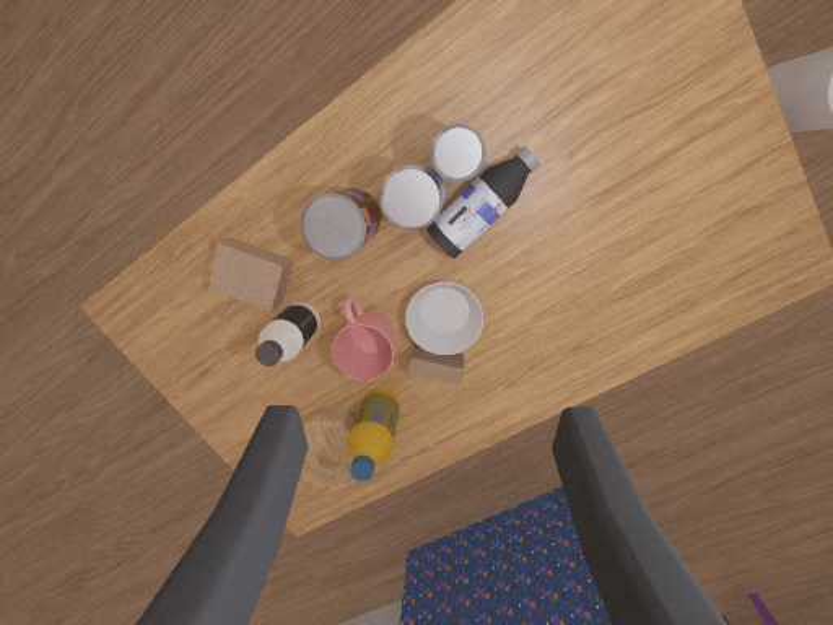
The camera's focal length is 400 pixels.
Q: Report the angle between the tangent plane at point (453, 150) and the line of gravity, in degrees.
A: 90
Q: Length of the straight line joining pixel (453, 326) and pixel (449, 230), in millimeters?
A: 153
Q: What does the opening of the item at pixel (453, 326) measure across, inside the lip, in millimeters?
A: 102
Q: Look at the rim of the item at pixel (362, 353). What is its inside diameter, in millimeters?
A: 80
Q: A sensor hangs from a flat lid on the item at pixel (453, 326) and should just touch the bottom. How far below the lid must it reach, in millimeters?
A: 34
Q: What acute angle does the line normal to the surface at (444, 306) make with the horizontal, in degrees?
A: 90
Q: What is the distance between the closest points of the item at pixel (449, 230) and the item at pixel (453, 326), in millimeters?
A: 31
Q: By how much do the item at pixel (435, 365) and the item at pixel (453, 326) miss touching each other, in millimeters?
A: 8
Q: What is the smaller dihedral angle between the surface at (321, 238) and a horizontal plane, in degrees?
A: 0
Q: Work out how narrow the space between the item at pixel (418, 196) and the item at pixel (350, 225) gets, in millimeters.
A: 25
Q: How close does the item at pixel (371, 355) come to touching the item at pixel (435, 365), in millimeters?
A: 24
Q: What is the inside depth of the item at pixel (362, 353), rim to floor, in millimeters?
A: 69
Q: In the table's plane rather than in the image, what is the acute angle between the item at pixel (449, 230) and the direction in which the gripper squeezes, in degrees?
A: 44
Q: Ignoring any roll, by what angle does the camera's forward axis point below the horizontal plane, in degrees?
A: 69
